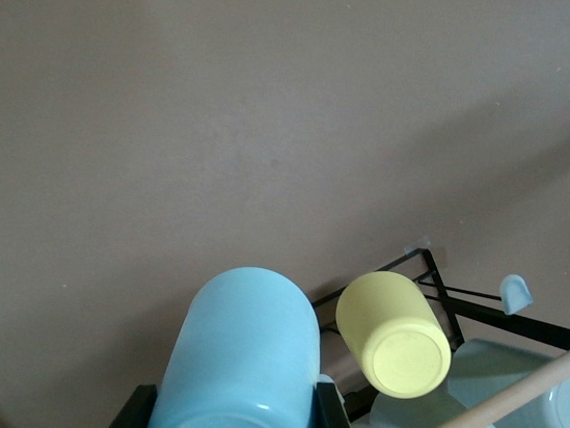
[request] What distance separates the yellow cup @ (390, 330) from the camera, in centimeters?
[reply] 25.9 cm
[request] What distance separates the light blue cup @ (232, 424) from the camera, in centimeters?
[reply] 12.1 cm
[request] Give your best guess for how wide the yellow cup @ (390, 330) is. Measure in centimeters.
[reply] 6.5 cm
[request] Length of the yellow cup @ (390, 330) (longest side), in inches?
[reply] 4.1 in
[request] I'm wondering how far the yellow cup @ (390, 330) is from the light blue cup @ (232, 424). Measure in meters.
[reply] 0.166 m
